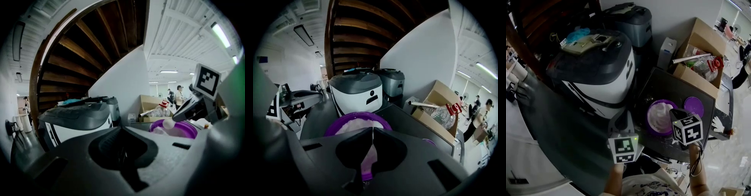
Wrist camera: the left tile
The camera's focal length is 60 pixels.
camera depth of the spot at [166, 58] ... 171.2 centimeters
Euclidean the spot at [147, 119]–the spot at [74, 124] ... 72.9 centimeters
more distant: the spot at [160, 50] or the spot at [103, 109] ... the spot at [160, 50]
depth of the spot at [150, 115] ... 75.4 centimeters
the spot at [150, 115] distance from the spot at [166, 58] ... 253.0 centimeters
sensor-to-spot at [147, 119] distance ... 67.2 centimeters
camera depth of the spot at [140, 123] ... 51.7 centimeters
